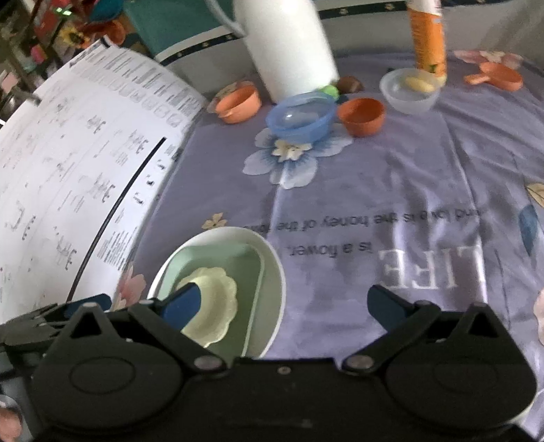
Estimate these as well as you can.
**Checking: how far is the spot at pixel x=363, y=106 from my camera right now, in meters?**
0.332 m

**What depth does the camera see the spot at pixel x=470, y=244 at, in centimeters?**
19.2 cm

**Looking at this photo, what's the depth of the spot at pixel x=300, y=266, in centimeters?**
25.9 cm

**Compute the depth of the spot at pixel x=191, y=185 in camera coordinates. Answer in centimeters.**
43.1 cm

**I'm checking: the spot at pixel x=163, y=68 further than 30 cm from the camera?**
yes

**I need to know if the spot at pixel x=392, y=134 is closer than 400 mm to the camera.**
yes

